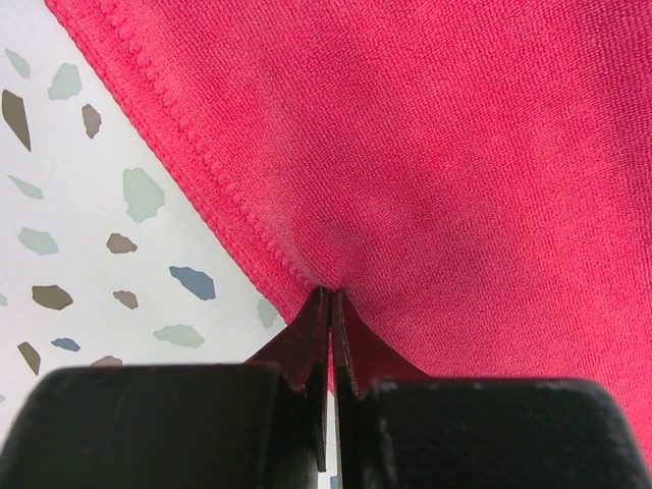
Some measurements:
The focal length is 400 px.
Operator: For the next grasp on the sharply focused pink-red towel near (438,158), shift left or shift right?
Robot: right
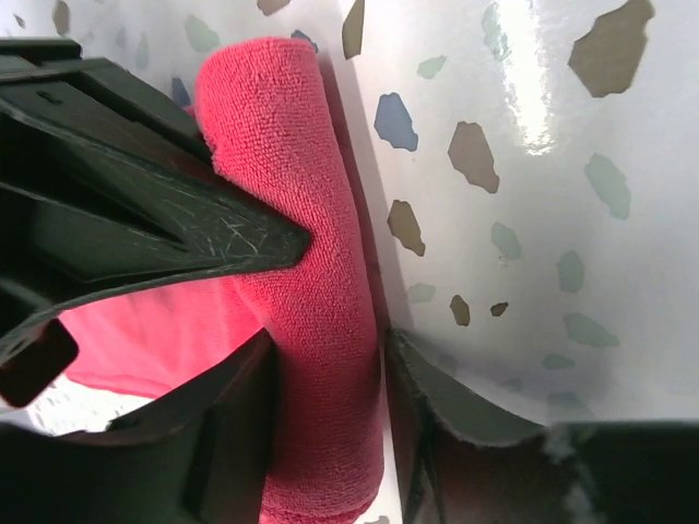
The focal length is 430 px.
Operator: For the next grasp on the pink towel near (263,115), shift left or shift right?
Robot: left
